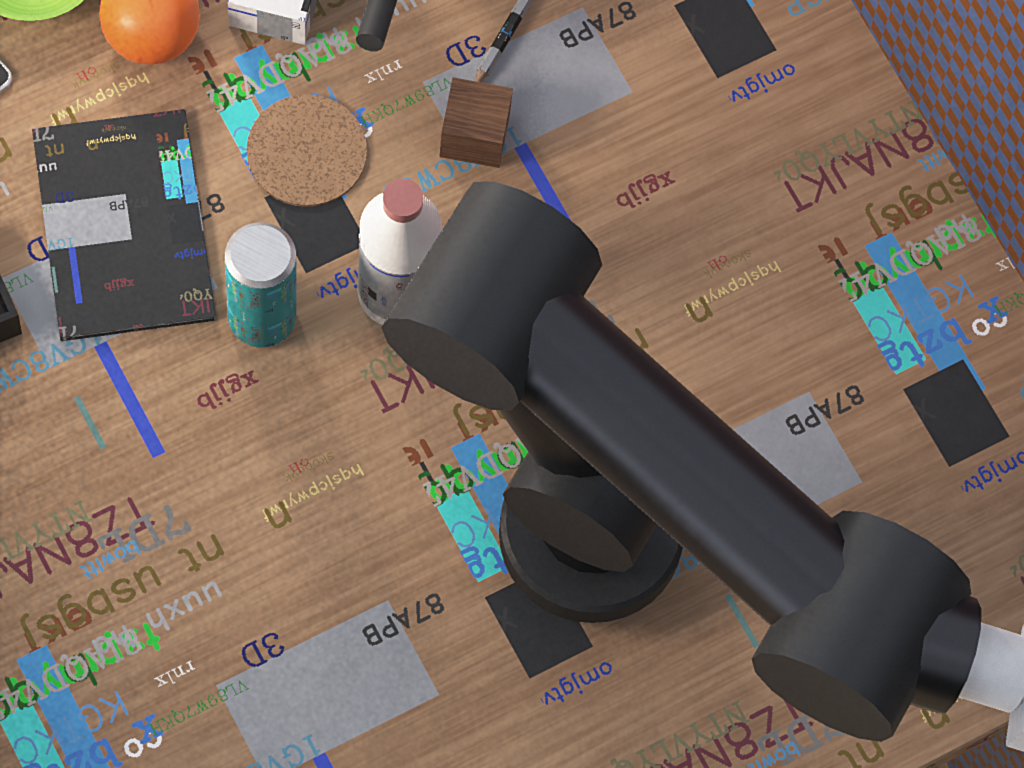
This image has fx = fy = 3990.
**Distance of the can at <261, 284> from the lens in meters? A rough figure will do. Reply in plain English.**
The distance from the camera to the can at <261, 284> is 3.0 metres.

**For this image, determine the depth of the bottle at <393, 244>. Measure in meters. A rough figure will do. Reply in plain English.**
The bottle at <393, 244> has a depth from the camera of 3.0 metres.

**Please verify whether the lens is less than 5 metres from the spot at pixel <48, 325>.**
yes

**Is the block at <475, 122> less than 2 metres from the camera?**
no

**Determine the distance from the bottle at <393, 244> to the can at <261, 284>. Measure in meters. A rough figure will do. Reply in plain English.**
A string stretched from the bottle at <393, 244> to the can at <261, 284> would measure 0.1 metres.

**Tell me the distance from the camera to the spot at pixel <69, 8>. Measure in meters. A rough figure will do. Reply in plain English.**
Relative to the camera, the spot at pixel <69, 8> sits at a depth of 3.1 metres.

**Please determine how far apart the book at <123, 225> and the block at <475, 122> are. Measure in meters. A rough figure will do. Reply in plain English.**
Measured in 3D, the distance from the book at <123, 225> to the block at <475, 122> is 0.3 metres.

